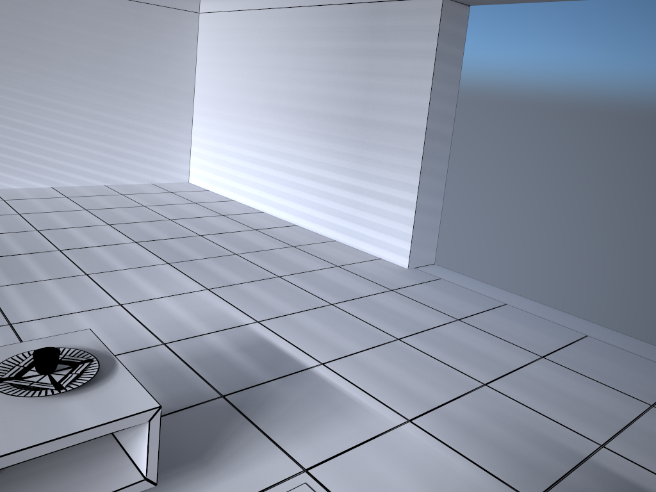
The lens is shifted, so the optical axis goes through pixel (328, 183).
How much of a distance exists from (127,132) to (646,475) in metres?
6.24

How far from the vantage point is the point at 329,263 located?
4.71m

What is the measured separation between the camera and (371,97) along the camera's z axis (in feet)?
16.5

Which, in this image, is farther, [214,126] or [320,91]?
[214,126]

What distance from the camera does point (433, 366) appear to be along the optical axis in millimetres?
3076

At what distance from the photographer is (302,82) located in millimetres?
5758

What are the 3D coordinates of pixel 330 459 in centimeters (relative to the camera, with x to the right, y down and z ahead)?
(1, 108, 222)

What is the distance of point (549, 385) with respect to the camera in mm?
2995

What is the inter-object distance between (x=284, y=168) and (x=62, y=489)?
4460mm

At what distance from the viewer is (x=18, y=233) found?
4656mm

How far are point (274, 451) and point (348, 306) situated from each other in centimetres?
163

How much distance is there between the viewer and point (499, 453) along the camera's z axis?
2363mm

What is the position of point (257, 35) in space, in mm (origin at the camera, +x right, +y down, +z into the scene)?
(-784, -1650, 6311)

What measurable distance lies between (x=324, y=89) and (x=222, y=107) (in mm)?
1896

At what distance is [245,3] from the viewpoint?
648 centimetres

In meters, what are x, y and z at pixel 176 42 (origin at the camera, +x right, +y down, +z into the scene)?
(-1.92, -1.78, 7.14)

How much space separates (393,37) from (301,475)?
11.9ft

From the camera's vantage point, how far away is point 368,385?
9.21 feet

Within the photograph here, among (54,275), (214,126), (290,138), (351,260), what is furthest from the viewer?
(214,126)

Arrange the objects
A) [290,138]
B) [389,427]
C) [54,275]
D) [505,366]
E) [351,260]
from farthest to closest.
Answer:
[290,138] > [351,260] > [54,275] > [505,366] > [389,427]

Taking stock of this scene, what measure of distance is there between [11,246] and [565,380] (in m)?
3.96

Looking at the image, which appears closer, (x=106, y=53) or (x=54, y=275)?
(x=54, y=275)

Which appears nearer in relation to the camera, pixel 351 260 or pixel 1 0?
pixel 351 260
